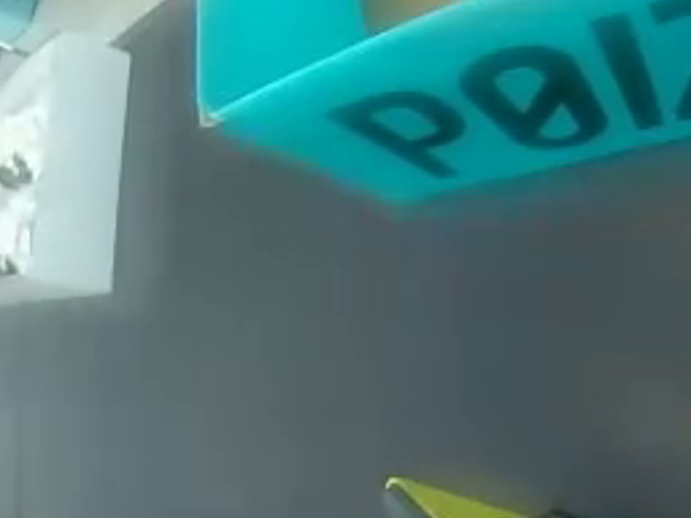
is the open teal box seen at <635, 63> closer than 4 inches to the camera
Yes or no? no
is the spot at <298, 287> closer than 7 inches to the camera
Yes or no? no
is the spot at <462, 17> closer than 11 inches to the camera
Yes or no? yes
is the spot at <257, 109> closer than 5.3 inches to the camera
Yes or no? no
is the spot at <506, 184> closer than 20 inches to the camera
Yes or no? yes
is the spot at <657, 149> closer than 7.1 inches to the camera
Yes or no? no
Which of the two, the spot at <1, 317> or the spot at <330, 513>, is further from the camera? Farther: the spot at <1, 317>
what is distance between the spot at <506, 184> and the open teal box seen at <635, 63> Looks like 5.3 inches.
